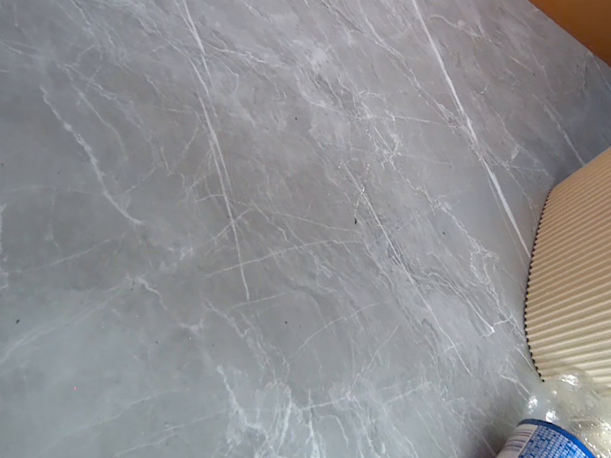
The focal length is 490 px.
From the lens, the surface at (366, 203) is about 0.32 m away.
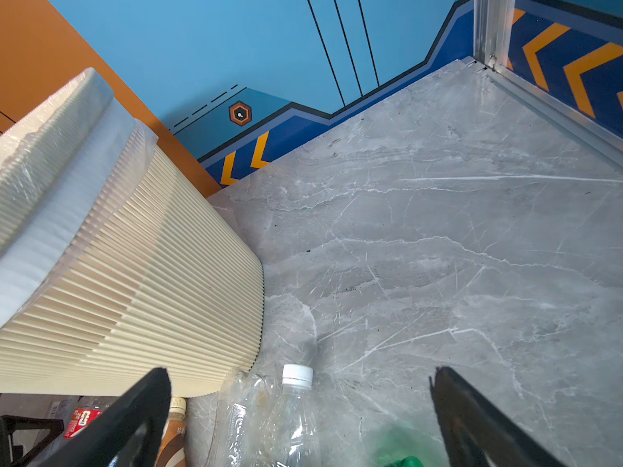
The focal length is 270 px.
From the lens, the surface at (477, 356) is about 0.27 m away.
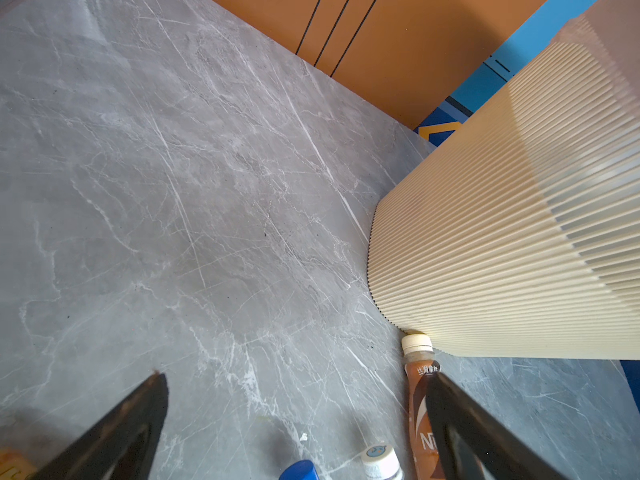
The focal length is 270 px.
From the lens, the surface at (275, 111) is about 0.38 m away.
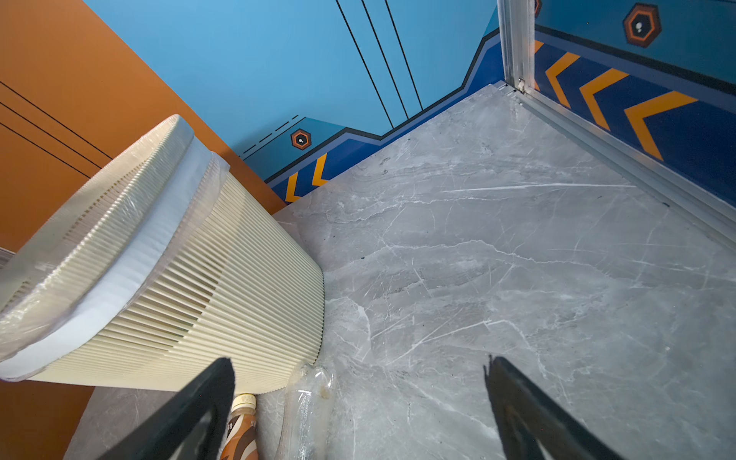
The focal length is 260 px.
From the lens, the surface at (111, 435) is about 0.51 m away.
